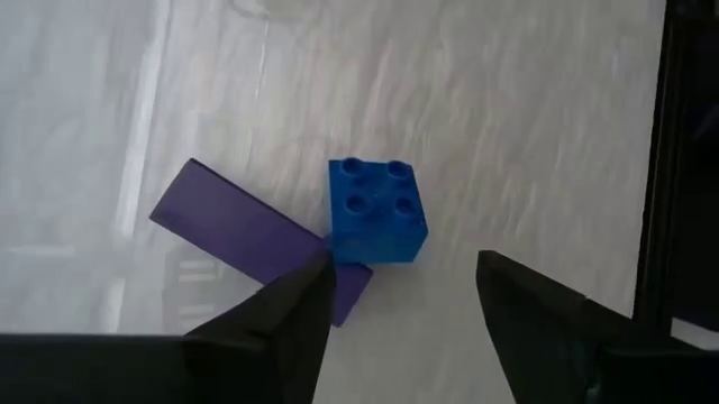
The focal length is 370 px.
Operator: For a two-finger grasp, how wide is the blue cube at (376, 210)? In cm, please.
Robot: 2.9
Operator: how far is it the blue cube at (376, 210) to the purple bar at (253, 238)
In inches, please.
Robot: 1.7
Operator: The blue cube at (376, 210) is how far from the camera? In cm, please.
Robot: 11.8
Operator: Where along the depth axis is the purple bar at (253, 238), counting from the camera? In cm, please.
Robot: 12.5
